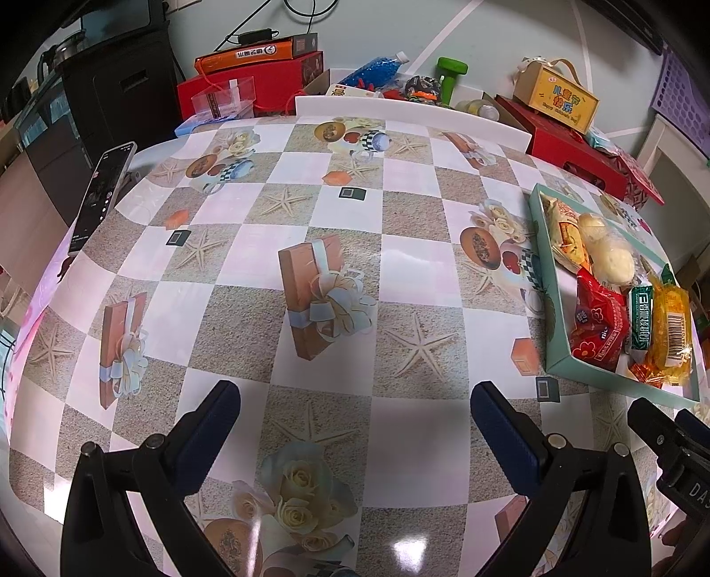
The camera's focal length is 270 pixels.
Input: Estimate depth: the spot at pixel [337, 408]. Tell me briefly.
Output: I'd say 6 inches.
Input: Compare the depth of the spot at pixel [462, 162] and the spot at pixel [243, 319]; which is closer to the camera? Tell me briefly.
Output: The spot at pixel [243, 319] is the nearer one.
Input: Along the viewing direction, how far away is the spot at pixel [494, 348]? Tell me briefly.
Output: About 7 inches.
